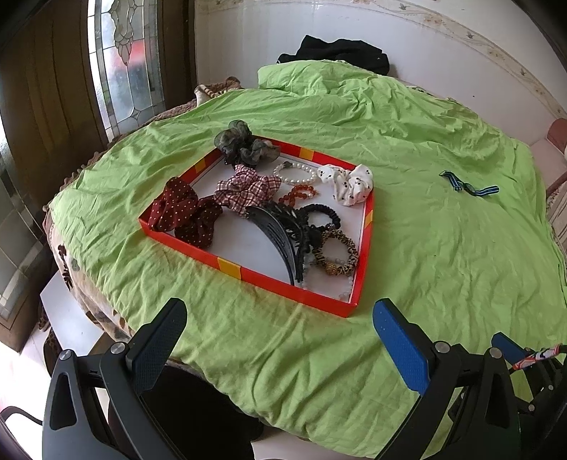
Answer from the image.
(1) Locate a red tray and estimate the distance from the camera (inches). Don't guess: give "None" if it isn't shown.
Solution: (232,264), 8.1 inches
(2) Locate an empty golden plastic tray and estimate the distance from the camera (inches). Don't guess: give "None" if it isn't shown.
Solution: None
